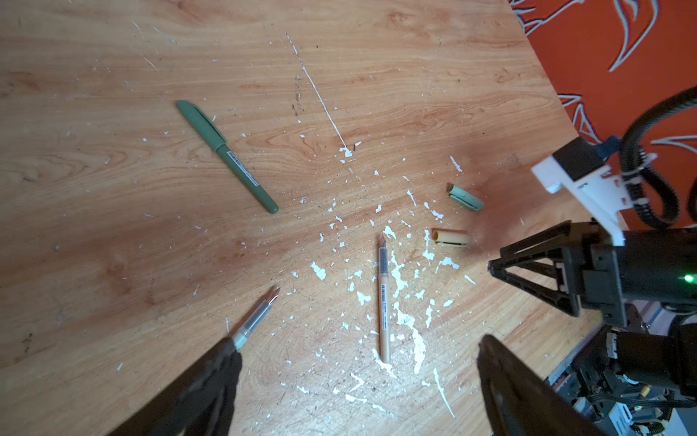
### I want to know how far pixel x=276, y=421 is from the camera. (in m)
Close to 0.211 m.

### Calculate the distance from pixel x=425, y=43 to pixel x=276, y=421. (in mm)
I'd say 527 mm.

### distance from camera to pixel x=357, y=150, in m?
Around 0.315 m.

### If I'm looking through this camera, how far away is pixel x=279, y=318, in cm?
Looks like 23.3 cm.

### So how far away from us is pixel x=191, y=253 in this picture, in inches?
It's about 8.7 in away.

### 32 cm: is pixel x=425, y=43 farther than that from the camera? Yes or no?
yes

